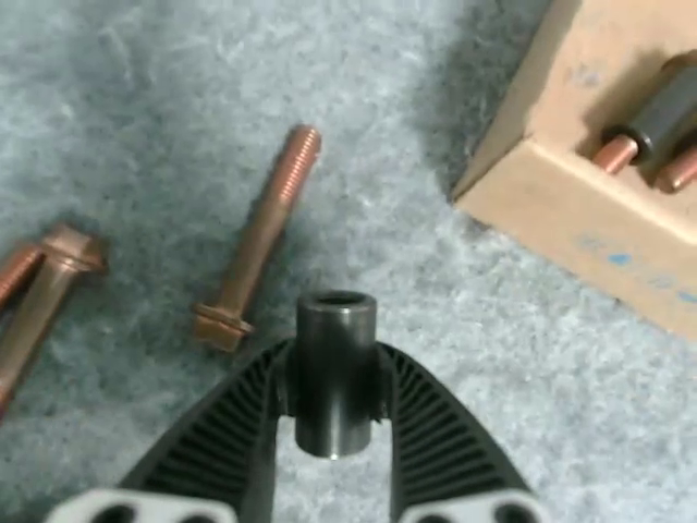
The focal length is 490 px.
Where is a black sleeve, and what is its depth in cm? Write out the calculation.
Location: (335, 376)
Endpoints: (335, 291), (335, 458)
Size in pixels = 458 − 291 = 167 px
True size ≈ 3.8 cm
Distance from the camera = focal length × true size ÷ size in pixels = 490 × 3.8 ÷ 167 = 11.1 cm
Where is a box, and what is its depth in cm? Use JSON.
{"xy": [594, 245], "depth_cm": 13.9}
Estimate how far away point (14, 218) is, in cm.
14.4
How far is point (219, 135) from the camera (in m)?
0.156
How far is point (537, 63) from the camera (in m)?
0.144
